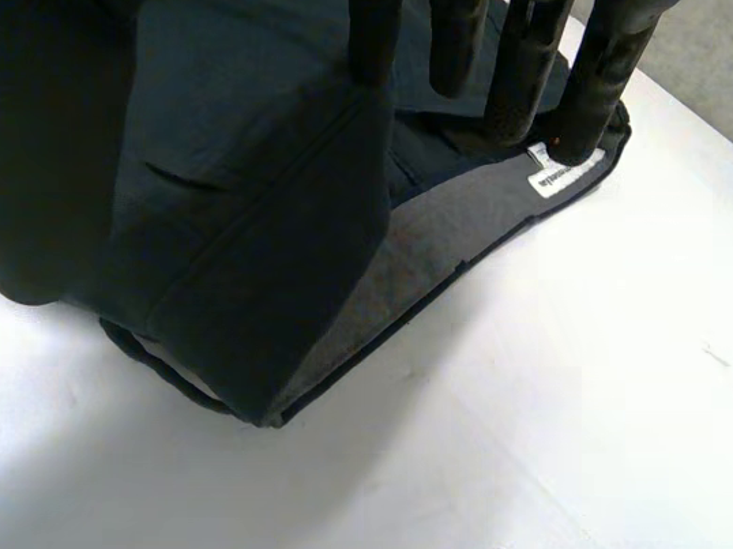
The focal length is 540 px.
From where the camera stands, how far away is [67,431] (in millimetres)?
144

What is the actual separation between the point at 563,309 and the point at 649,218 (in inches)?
5.79

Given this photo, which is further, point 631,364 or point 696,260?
point 696,260

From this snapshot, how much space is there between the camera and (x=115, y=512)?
138 mm

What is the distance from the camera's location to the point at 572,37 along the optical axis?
1.798 ft

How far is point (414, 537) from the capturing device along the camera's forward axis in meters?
0.167

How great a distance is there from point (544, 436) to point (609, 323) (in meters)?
0.090

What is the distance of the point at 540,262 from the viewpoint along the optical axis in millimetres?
279

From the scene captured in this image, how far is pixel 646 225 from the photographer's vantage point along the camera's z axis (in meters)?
0.354

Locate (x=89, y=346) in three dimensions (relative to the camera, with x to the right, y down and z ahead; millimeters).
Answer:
(-83, 21, 159)

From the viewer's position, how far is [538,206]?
30.1 cm

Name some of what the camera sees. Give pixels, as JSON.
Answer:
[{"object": "small white label", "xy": [567, 173]}]

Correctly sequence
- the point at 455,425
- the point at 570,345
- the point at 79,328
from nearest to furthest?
the point at 79,328 → the point at 455,425 → the point at 570,345

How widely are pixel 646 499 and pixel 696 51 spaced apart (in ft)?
1.733

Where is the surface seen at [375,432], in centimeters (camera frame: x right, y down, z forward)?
(0.3, 5.3, 18.2)

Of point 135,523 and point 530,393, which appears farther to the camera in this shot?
point 530,393

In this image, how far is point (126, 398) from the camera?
0.509ft

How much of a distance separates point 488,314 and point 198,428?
134 mm
